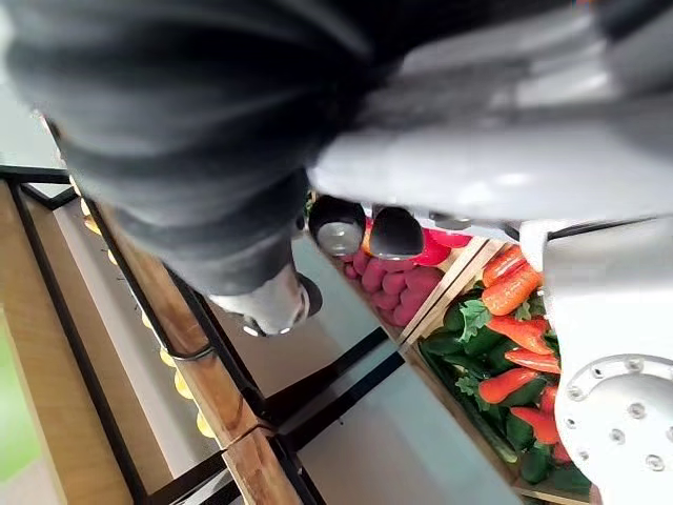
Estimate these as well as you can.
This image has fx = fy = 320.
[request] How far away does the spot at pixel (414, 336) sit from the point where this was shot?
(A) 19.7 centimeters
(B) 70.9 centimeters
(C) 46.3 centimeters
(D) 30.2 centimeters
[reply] B
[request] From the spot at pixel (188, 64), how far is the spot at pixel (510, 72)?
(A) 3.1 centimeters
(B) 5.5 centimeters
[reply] B
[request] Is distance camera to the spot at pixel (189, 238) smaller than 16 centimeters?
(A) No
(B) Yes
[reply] B
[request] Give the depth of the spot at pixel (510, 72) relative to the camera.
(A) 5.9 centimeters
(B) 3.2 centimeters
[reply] A
